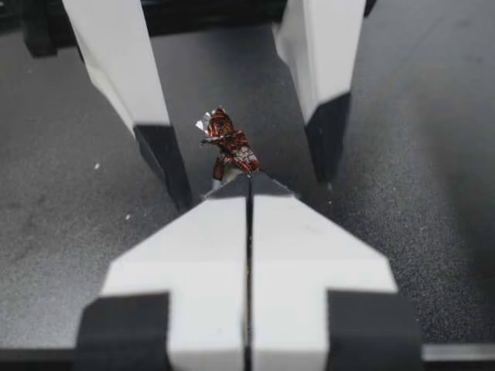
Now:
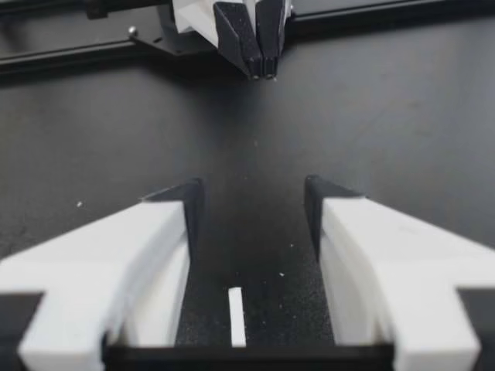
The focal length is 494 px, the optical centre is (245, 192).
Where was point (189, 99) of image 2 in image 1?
[205, 33]
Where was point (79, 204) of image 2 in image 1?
[97, 166]
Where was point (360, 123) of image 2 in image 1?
[402, 49]
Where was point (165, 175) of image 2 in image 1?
[187, 127]
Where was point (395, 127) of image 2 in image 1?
[443, 52]
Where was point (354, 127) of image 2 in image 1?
[395, 55]
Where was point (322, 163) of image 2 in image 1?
[361, 102]
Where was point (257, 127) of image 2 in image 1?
[284, 63]
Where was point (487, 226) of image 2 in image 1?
out of view
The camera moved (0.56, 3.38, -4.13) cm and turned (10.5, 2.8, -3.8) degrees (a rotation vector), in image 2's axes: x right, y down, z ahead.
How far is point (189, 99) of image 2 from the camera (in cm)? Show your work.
In image 1: (205, 33)
Lens distortion: small
Corrected for the turn = (205, 33) rotated by (-10.5, -2.8, 3.8) degrees = (190, 125)
Parallax in y = 125 - 99 = 26 px
Pixels from centre = 125 - 192 = -67 px
Depth = (focal length * move down - pixels from centre * move ahead) / parallax = (494 * 3.38 - (-67) * (-4.13)) / 26 = (1669.72 - 276.71) / 26 = 1393.01 / 26 = 53.6 cm
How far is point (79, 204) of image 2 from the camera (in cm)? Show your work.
In image 1: (97, 166)
Lens distortion: small
Corrected for the turn = (97, 166) rotated by (-10.5, -2.8, 3.8) degrees = (68, 246)
Parallax in y = 246 - 204 = 42 px
Pixels from centre = 246 - 192 = 54 px
Depth = (focal length * move down - pixels from centre * move ahead) / parallax = (494 * 3.38 - 54 * (-4.13)) / 42 = (1669.72 - (-223.02)) / 42 = 1892.74 / 42 = 45.1 cm
